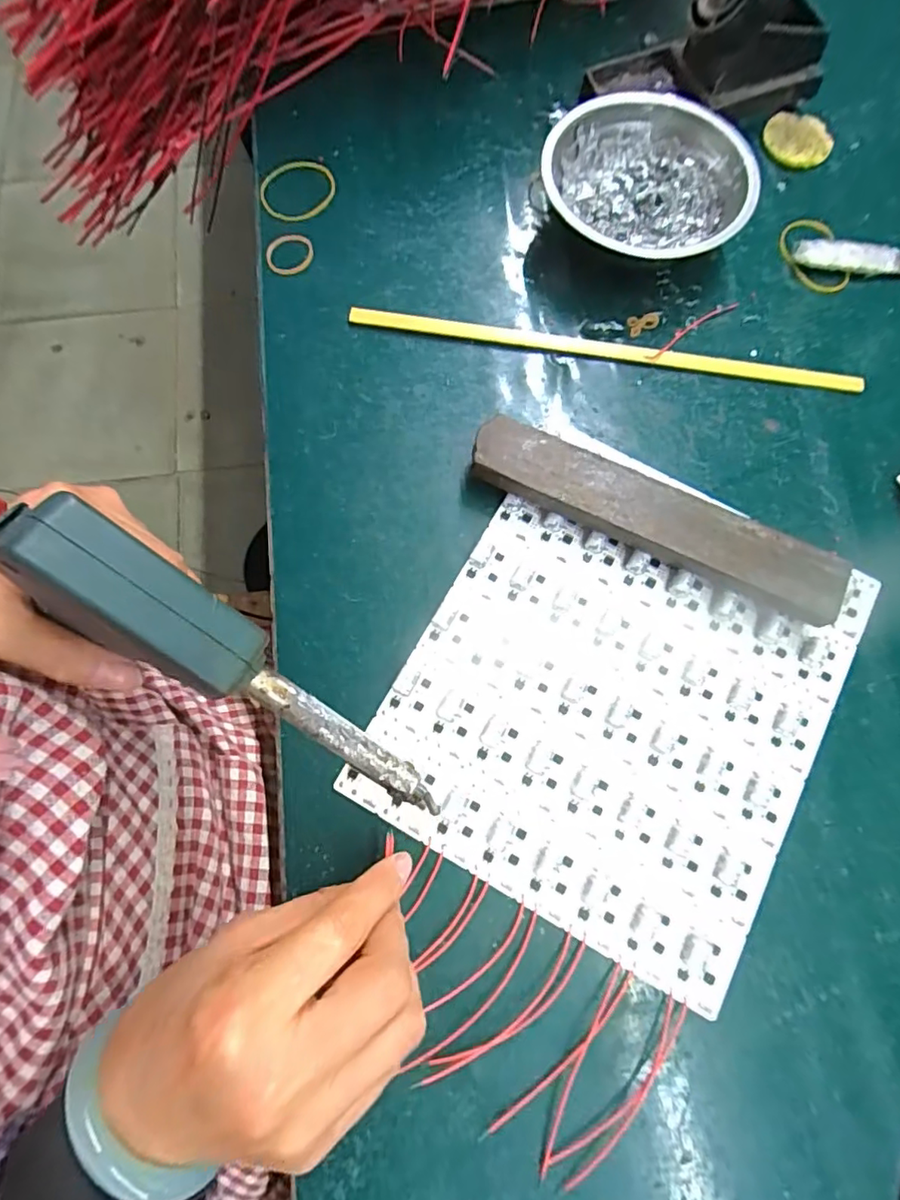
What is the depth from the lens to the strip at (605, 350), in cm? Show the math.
Edges: (348, 317), (866, 387)
True span across the line of sight ≈ 32.5 cm
Span in the image = sqrt((866 - 348)^2 + (387 - 317)^2) = 523 px
Focal length ≈ 560 px
Distance from the camera = focal length * true span / span in the image = 560 * 32.5 / 523 = 34.8 cm
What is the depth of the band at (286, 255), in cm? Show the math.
Edges: (263, 255), (314, 255)
True span across the line of sight ≈ 3.3 cm
Span in the image = 314 - 263 = 51 px
Distance from the camera = focal length * true span / span in the image = 560 * 3.3 / 51 = 36.2 cm
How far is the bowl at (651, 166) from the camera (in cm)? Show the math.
Edges: (539, 173), (760, 173)
True span across the line of sight ≈ 14.0 cm
Span in the image = 760 - 539 = 221 px
Distance from the camera = focal length * true span / span in the image = 560 * 14.0 / 221 = 35.5 cm
